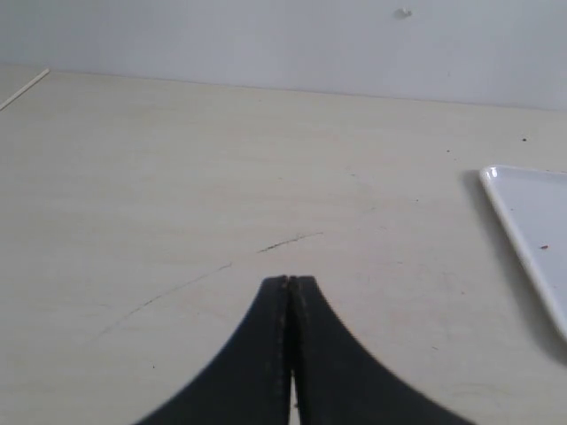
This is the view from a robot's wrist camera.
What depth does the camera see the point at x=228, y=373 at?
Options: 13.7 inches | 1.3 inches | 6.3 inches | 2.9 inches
2.9 inches

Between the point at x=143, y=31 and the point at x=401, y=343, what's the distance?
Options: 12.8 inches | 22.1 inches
22.1 inches

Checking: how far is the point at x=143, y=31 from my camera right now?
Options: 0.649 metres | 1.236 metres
0.649 metres

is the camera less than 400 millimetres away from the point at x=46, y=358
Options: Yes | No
Yes

